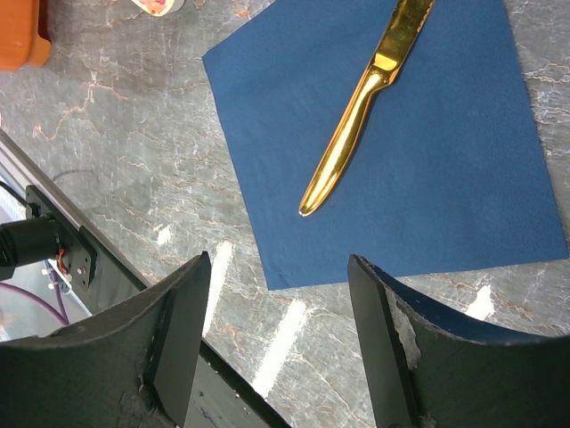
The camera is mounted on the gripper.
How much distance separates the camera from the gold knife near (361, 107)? Around 21 cm.
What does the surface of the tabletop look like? It is a mottled grey with a stone-like pattern and some thin brownish veins.
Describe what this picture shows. Two dark gripper fingers reach over a grey stone-look surface where a gold knife lies on a dark blue napkin, with parts of other objects at the edges.
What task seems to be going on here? Possibly setting a table
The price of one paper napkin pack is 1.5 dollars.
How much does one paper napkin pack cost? One paper napkin pack costs 1.5 dollars.
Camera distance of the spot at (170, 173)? 34 cm.
